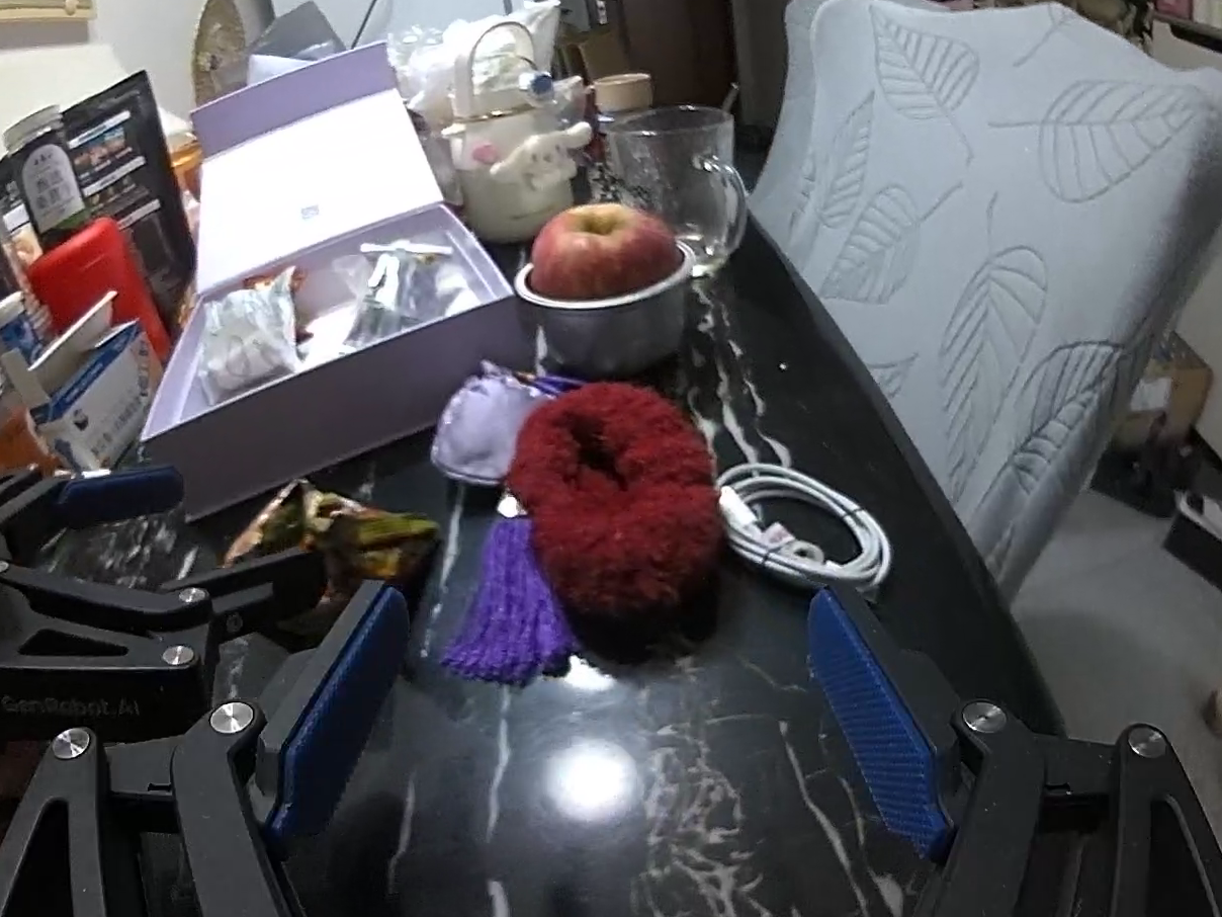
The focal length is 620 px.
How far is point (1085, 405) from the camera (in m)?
0.26
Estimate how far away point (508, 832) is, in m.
0.16
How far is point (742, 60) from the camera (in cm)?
340.4
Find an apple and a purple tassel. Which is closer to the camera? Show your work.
Apple: pixel (590, 253), depth ~ 29.6 cm
Purple tassel: pixel (511, 637), depth ~ 21.1 cm
Compare the depths: 21.1 < 29.6
Answer: purple tassel
